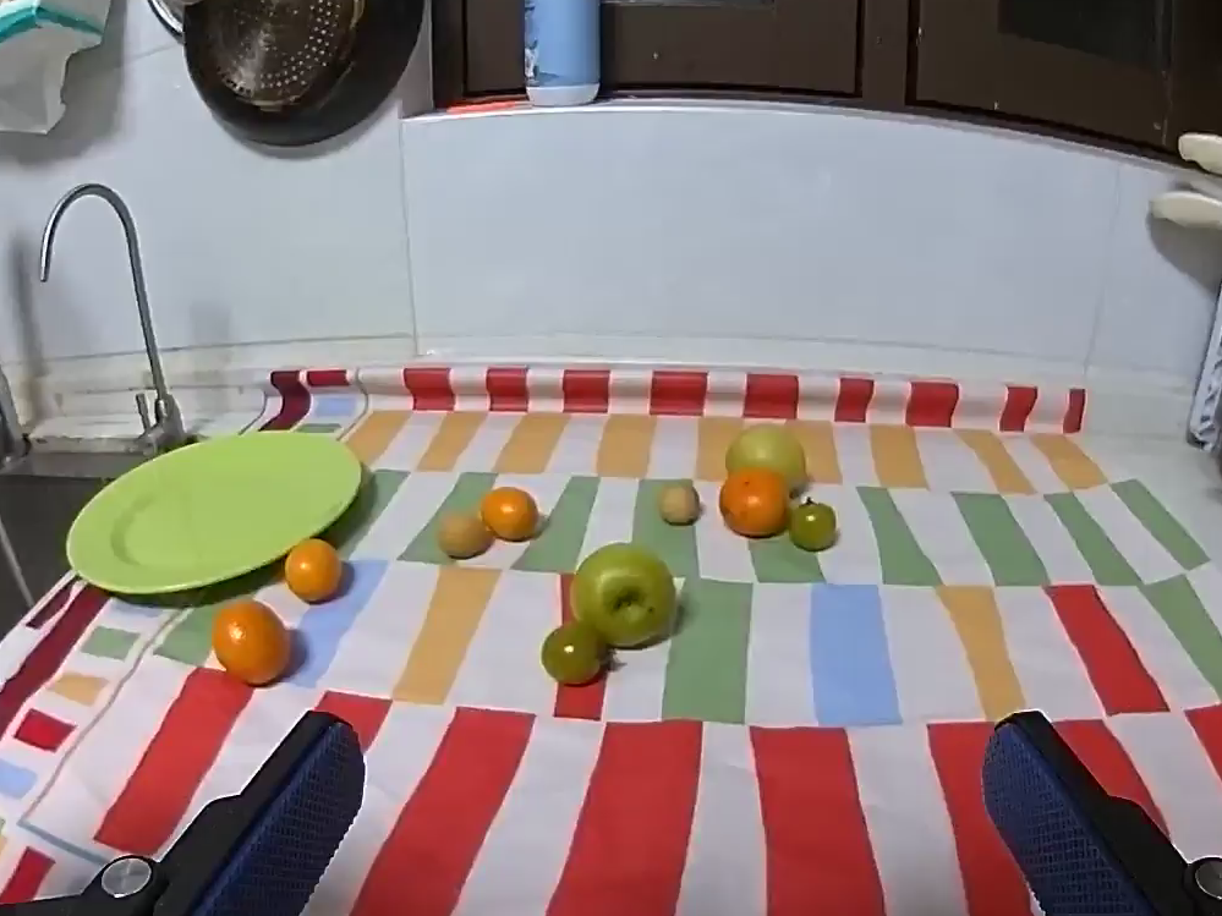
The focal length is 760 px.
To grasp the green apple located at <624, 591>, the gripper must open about 5 centimeters.
